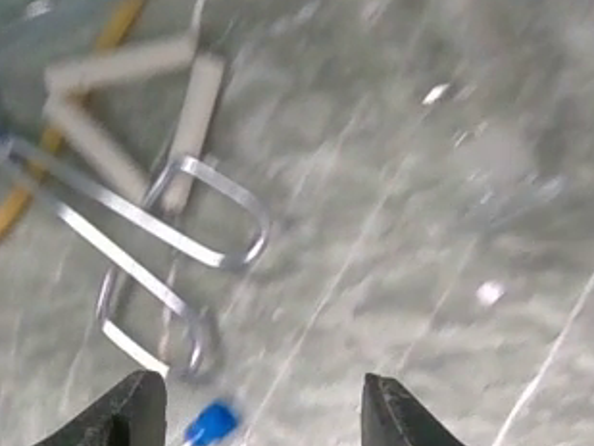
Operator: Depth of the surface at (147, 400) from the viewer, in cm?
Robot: about 13.7 cm
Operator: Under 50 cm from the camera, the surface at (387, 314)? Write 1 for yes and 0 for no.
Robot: 1
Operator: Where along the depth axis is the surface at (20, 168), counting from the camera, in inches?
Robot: about 13.1 in
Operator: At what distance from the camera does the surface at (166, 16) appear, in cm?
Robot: about 31.5 cm
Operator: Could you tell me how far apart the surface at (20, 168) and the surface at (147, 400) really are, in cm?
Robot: about 22.0 cm
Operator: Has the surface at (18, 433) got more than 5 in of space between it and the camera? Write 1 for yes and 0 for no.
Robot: 1
